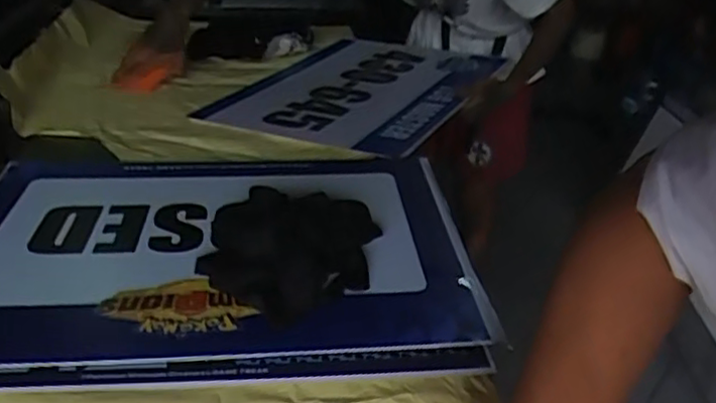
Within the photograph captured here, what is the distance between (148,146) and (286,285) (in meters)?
0.491

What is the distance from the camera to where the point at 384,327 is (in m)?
0.689

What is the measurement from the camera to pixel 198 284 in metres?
0.735

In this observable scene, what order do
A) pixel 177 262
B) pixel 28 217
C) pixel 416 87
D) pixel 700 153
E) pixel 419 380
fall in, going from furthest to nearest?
pixel 416 87, pixel 28 217, pixel 177 262, pixel 419 380, pixel 700 153

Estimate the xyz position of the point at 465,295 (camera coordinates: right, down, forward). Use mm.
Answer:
(116, 102, 727)

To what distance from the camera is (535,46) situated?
1.484 metres

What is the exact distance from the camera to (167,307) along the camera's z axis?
701mm

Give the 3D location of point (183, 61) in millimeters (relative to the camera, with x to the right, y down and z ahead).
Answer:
(-328, -262, 1264)

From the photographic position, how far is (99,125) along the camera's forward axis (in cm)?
110.2

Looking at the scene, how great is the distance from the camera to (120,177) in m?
0.933

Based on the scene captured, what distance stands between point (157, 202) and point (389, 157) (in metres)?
0.362

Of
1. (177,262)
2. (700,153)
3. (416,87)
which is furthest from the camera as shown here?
(416,87)

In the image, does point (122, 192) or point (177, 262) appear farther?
point (122, 192)

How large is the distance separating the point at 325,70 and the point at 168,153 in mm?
464

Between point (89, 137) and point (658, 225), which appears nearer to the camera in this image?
point (658, 225)

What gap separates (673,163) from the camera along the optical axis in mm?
427

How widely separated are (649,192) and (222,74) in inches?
41.93

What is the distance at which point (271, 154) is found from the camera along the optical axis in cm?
108.0

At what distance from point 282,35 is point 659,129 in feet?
4.949

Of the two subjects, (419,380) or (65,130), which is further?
(65,130)

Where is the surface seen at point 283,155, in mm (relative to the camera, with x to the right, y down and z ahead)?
(-119, -74, 1082)

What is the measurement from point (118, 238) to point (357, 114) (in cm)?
54.2

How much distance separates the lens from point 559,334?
42.8 centimetres
